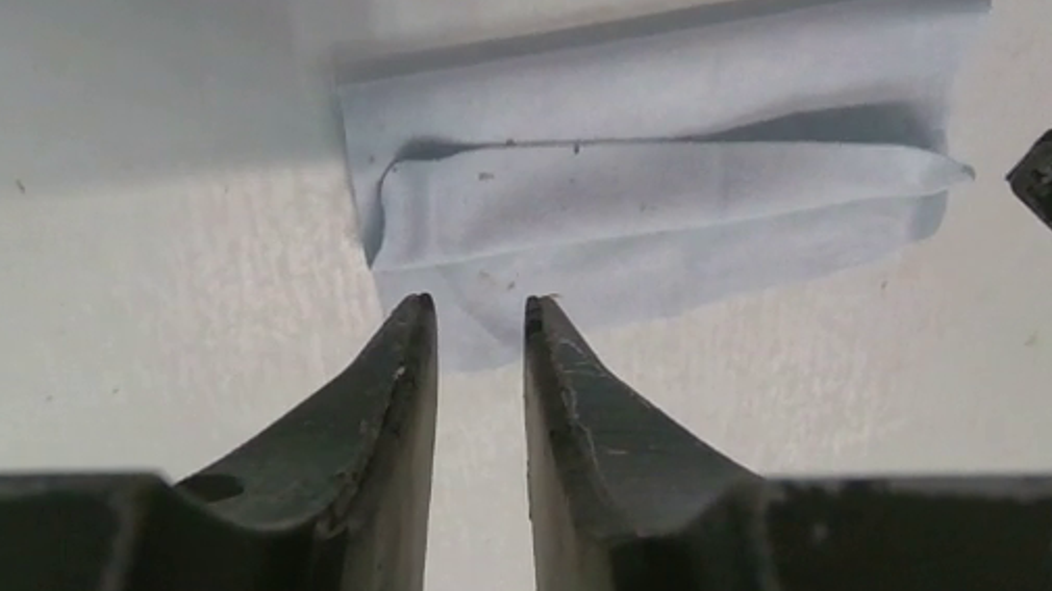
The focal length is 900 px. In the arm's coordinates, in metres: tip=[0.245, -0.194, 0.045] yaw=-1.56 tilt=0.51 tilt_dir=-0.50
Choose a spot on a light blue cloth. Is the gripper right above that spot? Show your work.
Light blue cloth: at (650, 165)
Where the gripper would land: (430, 221)
Offset right in the image ≈ 0.048 m
Offset up in the image ≈ 0.006 m
Image right, in the arm's axes = (cos(yaw), sin(yaw)) = (cos(-1.56), sin(-1.56)) = (0.011, -1.000)
Image up, in the arm's axes = (-sin(yaw), cos(yaw)) = (1.000, 0.011)
Move = offset right * image right + offset up * image up = 0.048 * (0.011, -1.000) + 0.006 * (1.000, 0.011) = (0.007, -0.048) m
Target = tip + move = (0.245, -0.194) + (0.007, -0.048) = (0.252, -0.242) m
Distance to move = sqrt(0.007^2 + (-0.048)^2) = 0.049 m
Lined up (within 0.02 m)? 0.049 >= 0.02, so no
